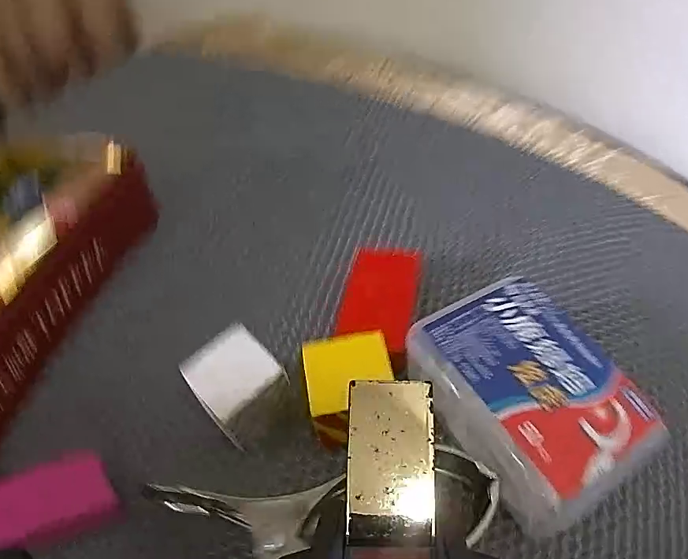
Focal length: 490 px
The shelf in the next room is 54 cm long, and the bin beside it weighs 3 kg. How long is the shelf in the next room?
54 cm
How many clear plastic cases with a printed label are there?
There is one clear plastic case with a printed label.
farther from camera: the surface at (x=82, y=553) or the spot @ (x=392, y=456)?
The surface at (x=82, y=553)
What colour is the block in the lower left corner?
The block in the lower left corner is bright pink.
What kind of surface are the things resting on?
They are resting on a dark grey, textured surface with a curved tan edge.
